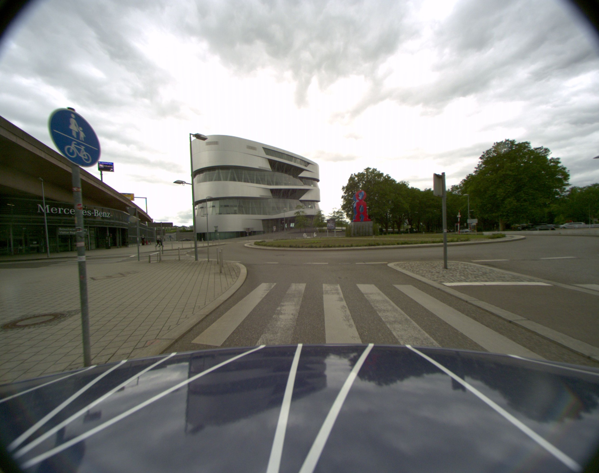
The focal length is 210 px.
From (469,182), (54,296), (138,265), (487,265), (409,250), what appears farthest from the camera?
(469,182)

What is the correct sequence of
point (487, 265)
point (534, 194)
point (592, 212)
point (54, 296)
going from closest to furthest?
point (54, 296) < point (487, 265) < point (534, 194) < point (592, 212)

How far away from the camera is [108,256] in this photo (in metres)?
22.6

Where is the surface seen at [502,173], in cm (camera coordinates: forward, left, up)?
(4525, -4335, 1396)

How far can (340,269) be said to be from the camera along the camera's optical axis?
372 inches

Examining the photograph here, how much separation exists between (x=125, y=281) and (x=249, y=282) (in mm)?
4870

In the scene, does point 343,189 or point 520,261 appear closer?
point 520,261

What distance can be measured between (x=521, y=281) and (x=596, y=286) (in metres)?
1.36

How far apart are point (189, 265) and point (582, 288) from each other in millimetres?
15435

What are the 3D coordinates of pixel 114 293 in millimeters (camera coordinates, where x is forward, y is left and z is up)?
(6411, 5690, -1665)

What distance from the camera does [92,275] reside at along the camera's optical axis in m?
9.53

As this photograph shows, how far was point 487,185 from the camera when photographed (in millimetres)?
48440

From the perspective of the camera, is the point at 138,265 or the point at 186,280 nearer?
the point at 186,280

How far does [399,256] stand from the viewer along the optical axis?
12.7 metres

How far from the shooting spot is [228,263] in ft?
42.2

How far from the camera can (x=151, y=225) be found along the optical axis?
21099 millimetres

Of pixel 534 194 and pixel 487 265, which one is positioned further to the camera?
pixel 534 194

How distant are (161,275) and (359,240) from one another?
19498mm

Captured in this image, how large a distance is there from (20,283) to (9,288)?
4.08ft

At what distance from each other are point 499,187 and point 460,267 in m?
54.2

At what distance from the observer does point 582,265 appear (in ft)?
26.2

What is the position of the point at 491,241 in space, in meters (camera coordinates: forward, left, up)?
(17.52, -15.87, -0.20)

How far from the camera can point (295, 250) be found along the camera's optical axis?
18622 mm
